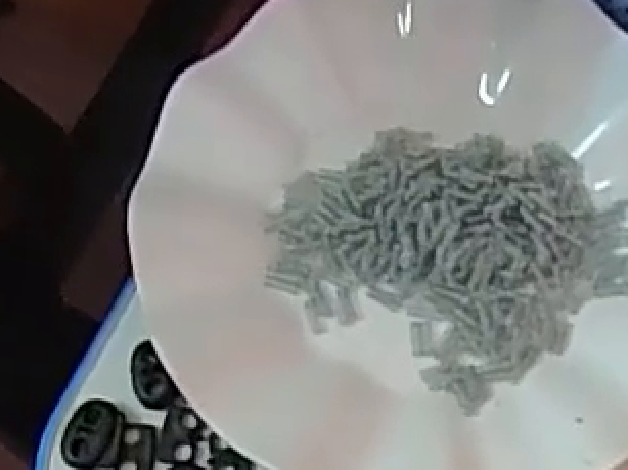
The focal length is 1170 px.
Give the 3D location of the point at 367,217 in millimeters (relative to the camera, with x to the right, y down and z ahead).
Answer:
(17, -6, 376)

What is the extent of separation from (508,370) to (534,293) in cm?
2.6

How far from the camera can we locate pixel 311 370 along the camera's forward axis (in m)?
0.360

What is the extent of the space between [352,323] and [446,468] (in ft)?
0.192

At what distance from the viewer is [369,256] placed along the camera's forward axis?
373 millimetres

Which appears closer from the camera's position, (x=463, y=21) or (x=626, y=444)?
(x=626, y=444)

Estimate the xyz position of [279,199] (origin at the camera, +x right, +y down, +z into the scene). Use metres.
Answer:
(-0.011, -0.012, 0.389)

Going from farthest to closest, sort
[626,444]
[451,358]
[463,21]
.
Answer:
1. [463,21]
2. [451,358]
3. [626,444]

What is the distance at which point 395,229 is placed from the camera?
37.3 cm

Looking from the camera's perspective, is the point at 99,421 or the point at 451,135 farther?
the point at 451,135

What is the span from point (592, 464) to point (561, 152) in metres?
0.111

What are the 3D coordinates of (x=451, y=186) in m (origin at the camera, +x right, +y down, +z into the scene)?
(0.043, -0.015, 0.370)

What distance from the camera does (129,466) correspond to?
1.173 feet

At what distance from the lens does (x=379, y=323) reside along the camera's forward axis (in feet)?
1.207

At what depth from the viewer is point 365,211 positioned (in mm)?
377

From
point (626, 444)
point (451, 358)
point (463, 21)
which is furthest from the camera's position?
point (463, 21)

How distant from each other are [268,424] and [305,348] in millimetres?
30

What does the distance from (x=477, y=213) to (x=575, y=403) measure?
0.067 meters

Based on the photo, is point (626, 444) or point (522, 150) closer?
point (626, 444)

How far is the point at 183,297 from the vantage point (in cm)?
36.6

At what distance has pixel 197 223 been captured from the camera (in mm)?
379

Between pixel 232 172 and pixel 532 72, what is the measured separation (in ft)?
0.353

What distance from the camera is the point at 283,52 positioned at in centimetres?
39.7
